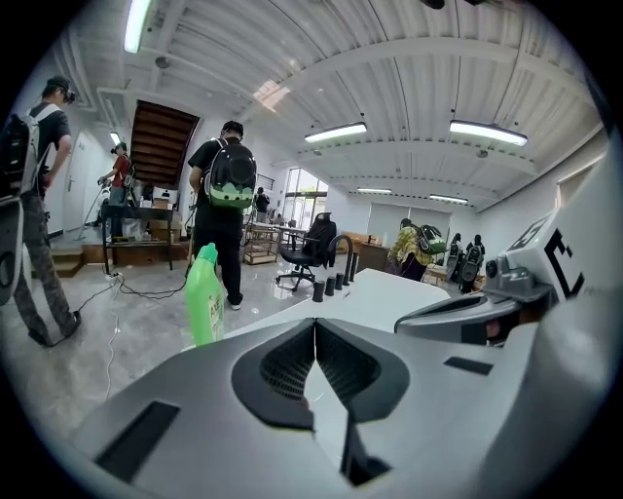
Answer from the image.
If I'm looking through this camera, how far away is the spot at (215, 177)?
About 0.75 m
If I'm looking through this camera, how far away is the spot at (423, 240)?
About 1.44 m
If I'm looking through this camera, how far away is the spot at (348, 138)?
About 2.64 m
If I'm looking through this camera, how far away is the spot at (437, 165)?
About 2.56 m
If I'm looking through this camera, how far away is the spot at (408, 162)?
About 2.89 m
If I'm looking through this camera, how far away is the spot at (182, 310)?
About 0.99 m
